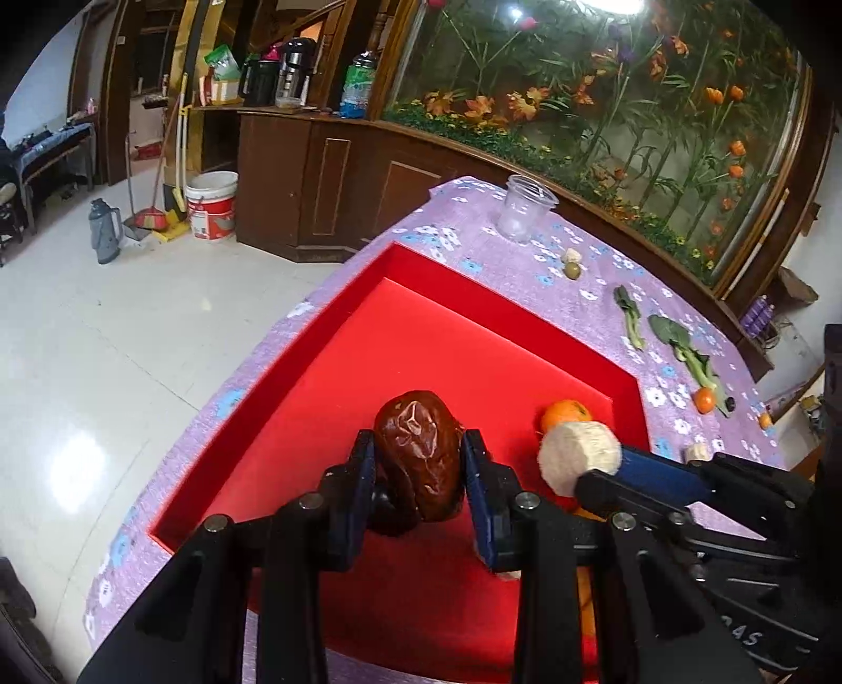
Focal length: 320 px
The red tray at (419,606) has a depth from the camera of 11cm.
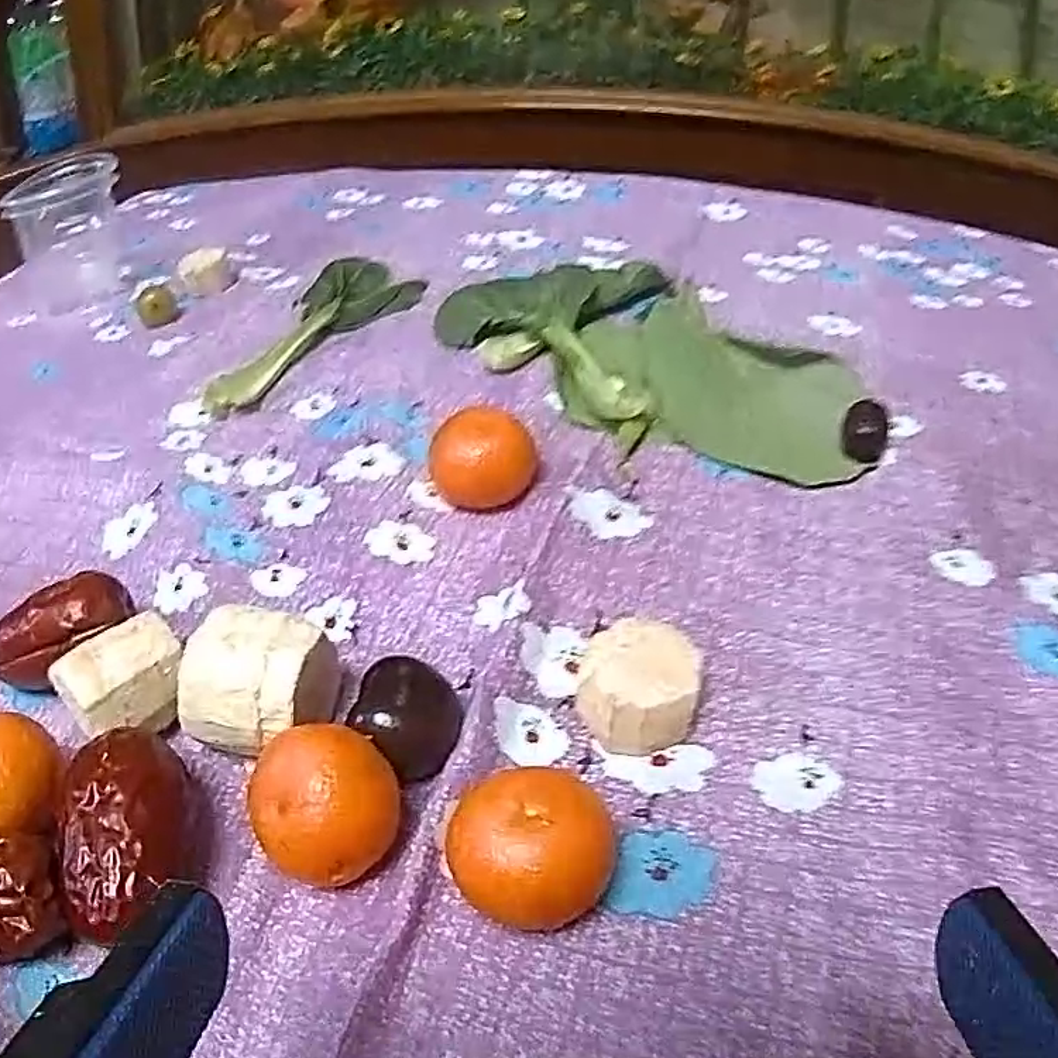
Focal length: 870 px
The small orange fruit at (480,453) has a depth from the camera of 26cm.
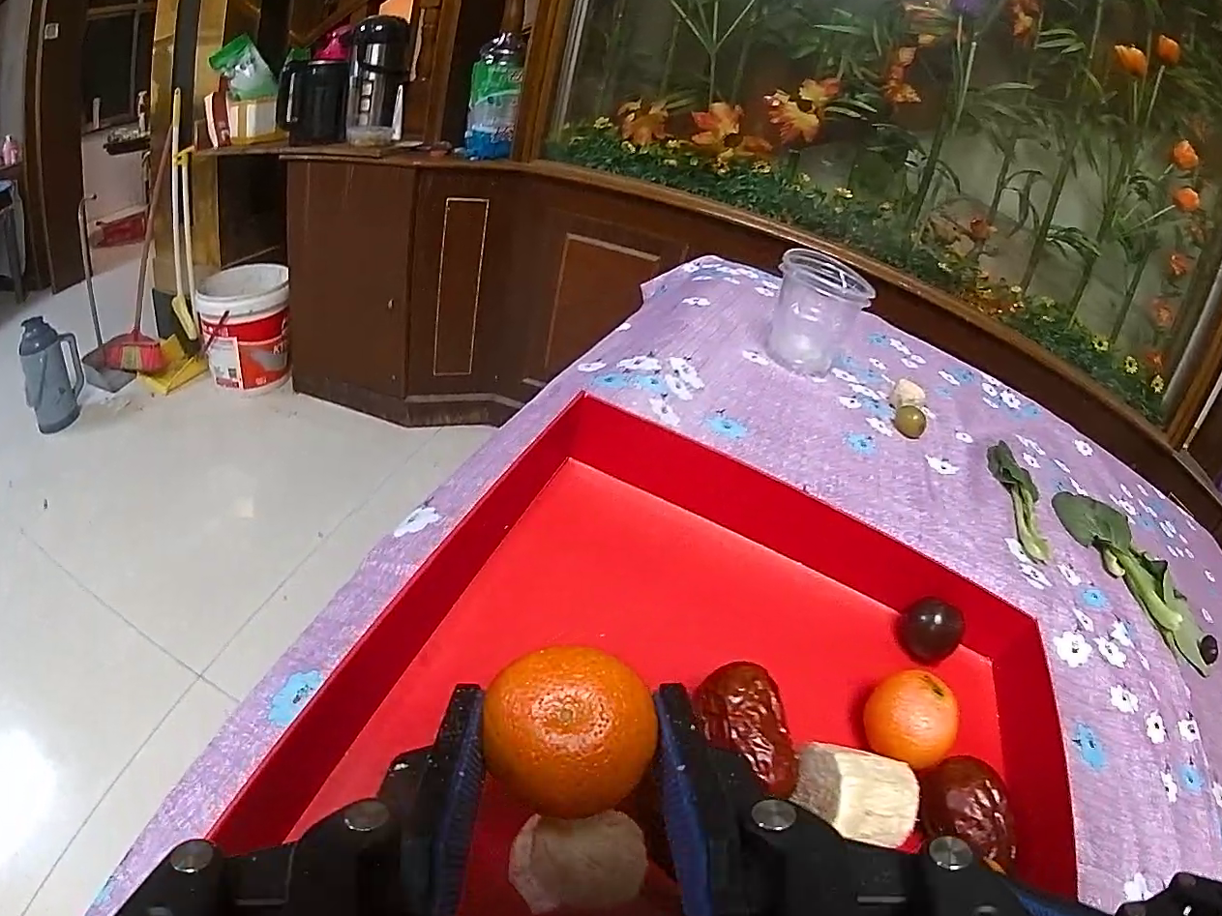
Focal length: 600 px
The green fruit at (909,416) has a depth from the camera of 38cm.
